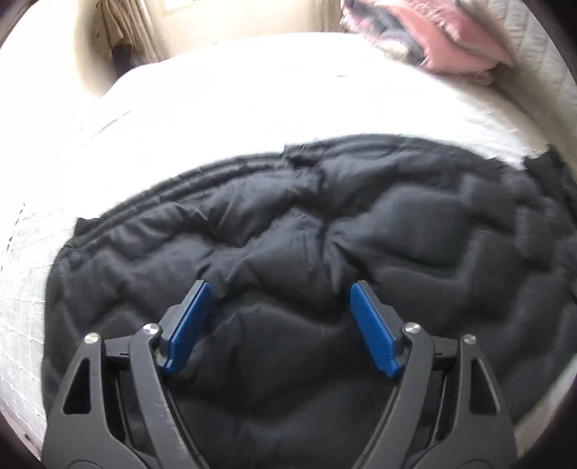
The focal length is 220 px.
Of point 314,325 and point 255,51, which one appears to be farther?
point 255,51

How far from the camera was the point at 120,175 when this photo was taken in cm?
30.9

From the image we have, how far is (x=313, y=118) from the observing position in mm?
333

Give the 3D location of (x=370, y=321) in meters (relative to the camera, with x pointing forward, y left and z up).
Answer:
(0.085, -0.040, -0.041)

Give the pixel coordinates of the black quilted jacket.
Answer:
[324, 231]

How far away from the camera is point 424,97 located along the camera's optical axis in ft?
1.28

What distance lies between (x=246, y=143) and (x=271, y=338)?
274 millimetres

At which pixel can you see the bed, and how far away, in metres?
[252, 101], 0.389 metres

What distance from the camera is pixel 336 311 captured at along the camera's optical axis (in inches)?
4.50

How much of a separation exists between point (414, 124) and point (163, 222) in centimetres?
42.3

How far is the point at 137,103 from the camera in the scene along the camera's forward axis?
522mm

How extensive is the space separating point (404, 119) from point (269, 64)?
456mm

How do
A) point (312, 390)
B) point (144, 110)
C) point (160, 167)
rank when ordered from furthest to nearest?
point (144, 110) → point (160, 167) → point (312, 390)

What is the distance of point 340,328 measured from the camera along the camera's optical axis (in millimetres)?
109

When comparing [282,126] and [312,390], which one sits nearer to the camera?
[312,390]

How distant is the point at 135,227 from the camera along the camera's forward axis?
147mm

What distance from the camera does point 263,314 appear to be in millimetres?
115

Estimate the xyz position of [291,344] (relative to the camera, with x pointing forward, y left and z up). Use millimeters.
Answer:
(105, -6, -61)

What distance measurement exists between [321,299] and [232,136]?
0.29 meters
